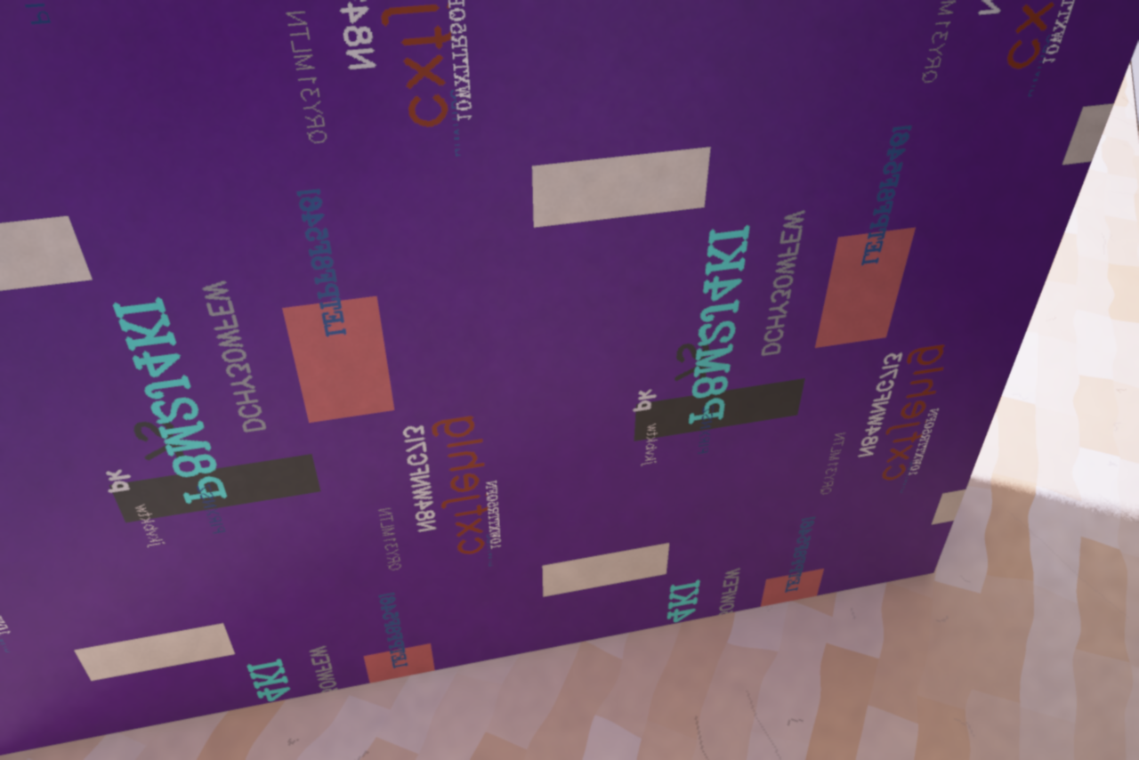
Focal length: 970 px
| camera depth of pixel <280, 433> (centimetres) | 21.7 |
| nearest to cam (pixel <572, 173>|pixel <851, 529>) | pixel <572, 173> |
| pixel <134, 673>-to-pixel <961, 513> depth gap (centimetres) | 7.8 |
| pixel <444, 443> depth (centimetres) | 23.0 |
